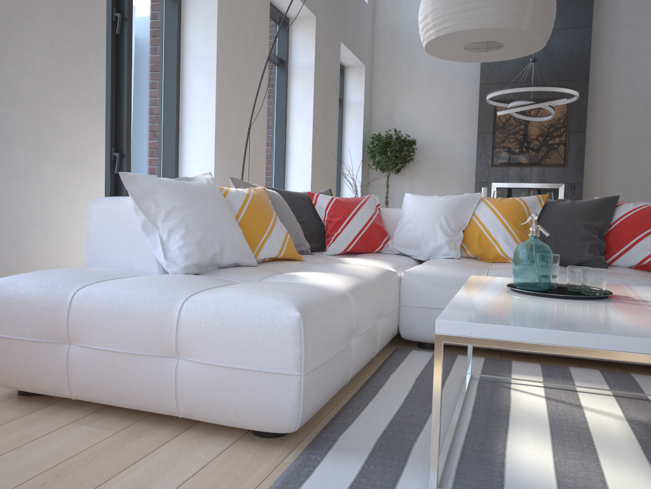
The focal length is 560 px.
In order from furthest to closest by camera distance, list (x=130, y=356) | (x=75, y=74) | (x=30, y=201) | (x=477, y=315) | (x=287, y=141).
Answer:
(x=287, y=141), (x=75, y=74), (x=30, y=201), (x=130, y=356), (x=477, y=315)

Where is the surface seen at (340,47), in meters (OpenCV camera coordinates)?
(0.20, -2.67, 7.65)

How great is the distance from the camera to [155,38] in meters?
4.57

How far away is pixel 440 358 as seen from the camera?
1.34 m

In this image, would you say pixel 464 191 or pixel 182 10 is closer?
pixel 182 10

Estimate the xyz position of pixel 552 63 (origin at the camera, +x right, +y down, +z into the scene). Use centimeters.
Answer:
(328, -261, 813)

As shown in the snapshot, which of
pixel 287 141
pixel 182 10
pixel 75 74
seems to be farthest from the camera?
pixel 287 141

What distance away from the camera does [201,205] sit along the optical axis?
235 cm

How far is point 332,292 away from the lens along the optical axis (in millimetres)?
1959

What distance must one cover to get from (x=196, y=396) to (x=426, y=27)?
1.83m

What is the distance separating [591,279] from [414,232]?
5.48 feet

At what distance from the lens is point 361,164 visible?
29.4 ft

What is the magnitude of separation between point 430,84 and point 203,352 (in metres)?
8.15

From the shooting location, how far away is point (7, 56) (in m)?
2.74

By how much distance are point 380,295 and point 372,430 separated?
30.4 inches

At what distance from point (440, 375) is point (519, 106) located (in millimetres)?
5538

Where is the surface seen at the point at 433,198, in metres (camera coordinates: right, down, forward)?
(0.68, -0.28, 3.53)

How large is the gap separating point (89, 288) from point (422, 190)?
7.70m

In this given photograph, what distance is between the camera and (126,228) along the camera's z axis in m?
2.36

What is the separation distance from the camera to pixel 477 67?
345 inches

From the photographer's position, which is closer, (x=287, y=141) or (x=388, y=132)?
(x=287, y=141)

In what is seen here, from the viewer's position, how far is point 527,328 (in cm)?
127
